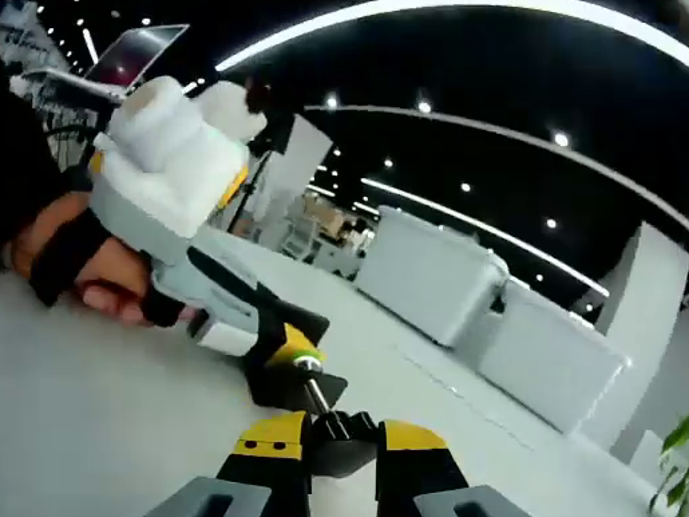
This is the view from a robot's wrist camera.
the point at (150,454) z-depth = 0.07 m
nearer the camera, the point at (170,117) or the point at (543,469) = the point at (170,117)
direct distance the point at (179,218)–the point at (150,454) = 0.10 m
